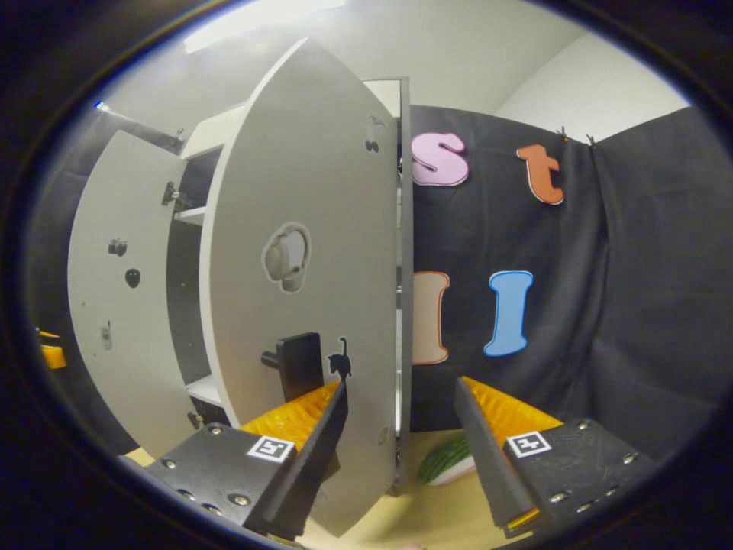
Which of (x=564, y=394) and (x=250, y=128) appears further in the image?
(x=564, y=394)

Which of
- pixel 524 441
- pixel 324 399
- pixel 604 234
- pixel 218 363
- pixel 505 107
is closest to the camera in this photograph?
pixel 524 441

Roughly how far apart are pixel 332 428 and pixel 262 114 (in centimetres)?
20.0

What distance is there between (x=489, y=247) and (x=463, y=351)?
38.6 cm

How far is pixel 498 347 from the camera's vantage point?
0.697 m

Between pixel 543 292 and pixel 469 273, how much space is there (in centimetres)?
29.3

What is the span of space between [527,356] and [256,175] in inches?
36.67

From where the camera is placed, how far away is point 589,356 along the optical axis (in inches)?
25.48

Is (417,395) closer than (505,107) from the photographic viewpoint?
Yes

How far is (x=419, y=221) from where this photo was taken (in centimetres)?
69.8

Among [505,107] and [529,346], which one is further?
[505,107]

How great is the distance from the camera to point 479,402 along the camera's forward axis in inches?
4.03

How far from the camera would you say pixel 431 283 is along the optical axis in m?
0.704

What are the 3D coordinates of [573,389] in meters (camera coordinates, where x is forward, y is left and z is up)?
(0.666, -0.874, -0.567)

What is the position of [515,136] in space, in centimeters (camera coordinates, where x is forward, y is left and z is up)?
(65.0, -53.0, 59.9)

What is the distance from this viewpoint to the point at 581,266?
2.076 feet

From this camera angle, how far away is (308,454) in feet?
0.221

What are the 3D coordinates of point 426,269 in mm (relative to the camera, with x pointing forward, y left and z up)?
(704, -175, 20)

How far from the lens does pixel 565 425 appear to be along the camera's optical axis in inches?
2.18

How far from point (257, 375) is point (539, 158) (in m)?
1.027

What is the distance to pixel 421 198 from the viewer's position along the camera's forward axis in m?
0.694

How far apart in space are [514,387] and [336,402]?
89.6cm

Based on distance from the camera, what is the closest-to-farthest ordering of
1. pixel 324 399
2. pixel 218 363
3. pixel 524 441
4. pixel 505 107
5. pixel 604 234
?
1. pixel 524 441
2. pixel 218 363
3. pixel 324 399
4. pixel 604 234
5. pixel 505 107
